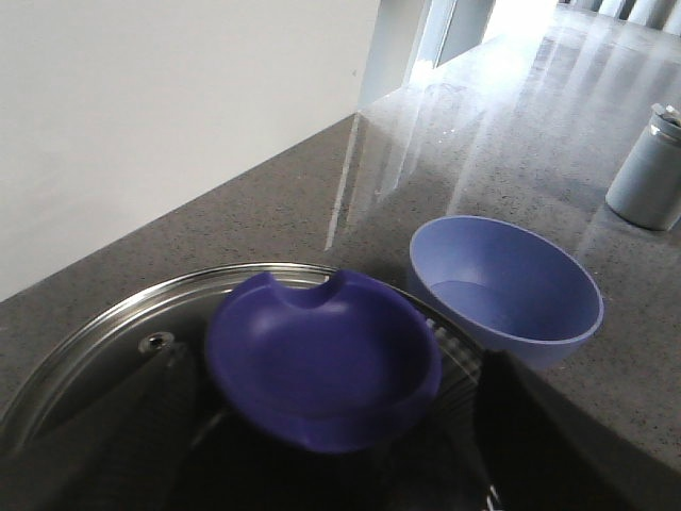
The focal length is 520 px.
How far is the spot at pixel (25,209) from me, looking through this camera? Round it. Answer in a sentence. The spot at pixel (25,209) has a depth from the camera of 35 cm.
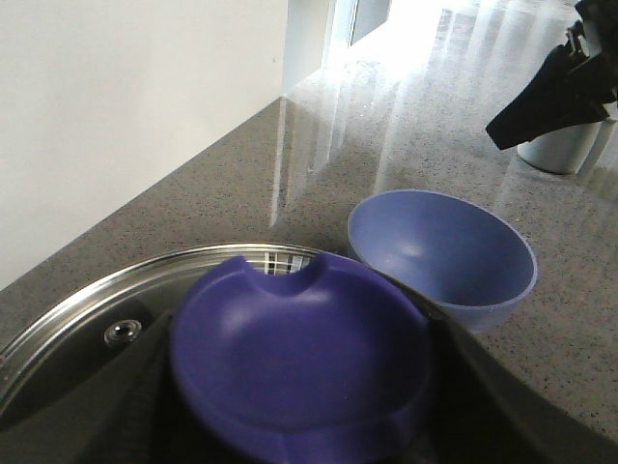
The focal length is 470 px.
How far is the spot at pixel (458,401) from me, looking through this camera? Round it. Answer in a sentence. The spot at pixel (458,401) has a depth from the camera of 9 cm.
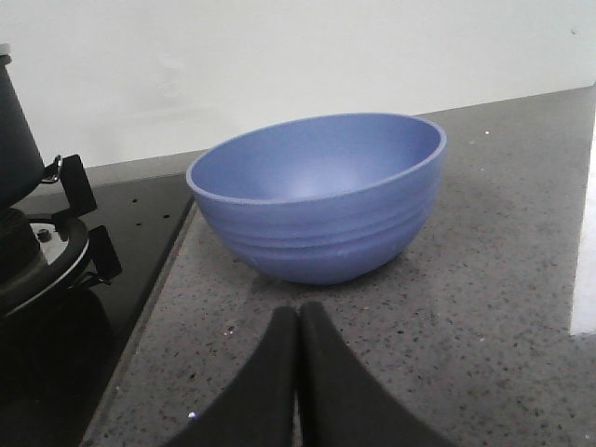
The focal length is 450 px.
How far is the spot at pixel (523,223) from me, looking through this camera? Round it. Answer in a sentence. The spot at pixel (523,223) has a depth from the camera of 30 cm.
